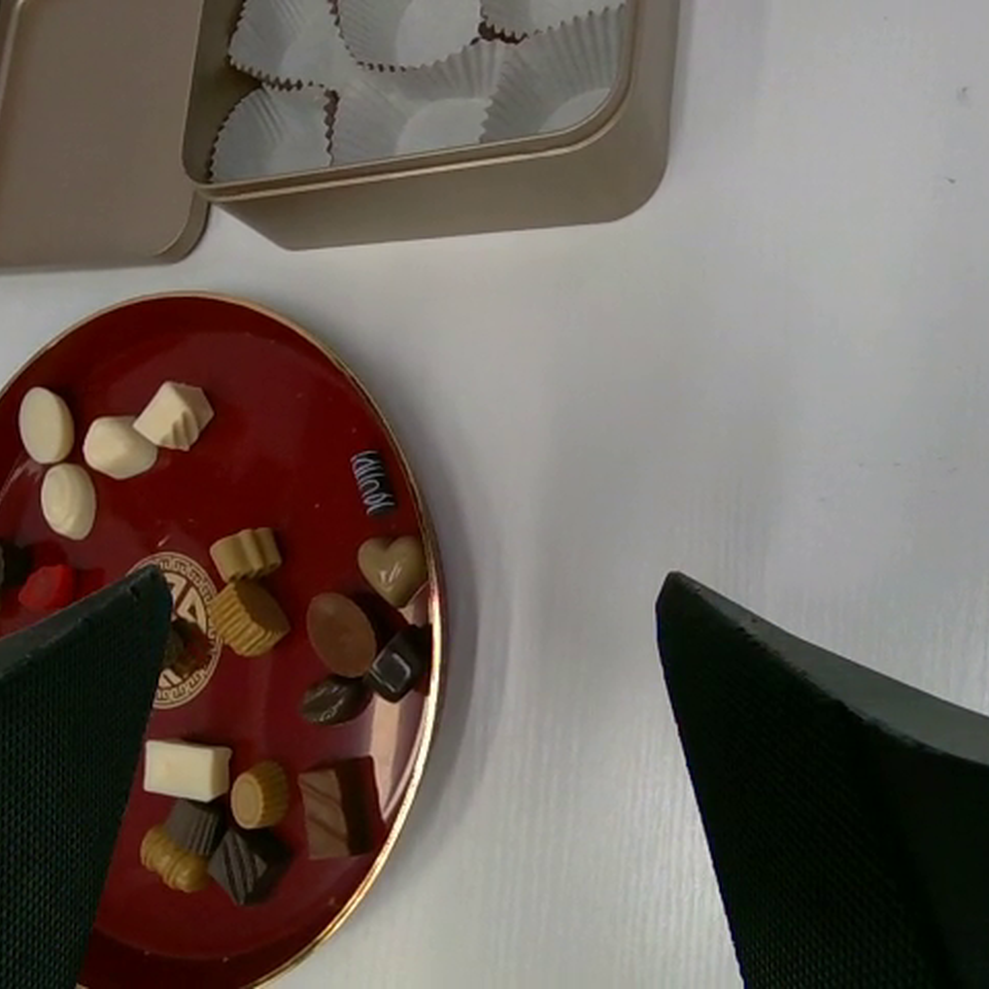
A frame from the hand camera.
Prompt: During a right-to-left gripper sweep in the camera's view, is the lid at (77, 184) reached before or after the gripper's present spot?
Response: after

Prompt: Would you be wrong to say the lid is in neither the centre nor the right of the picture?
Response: no

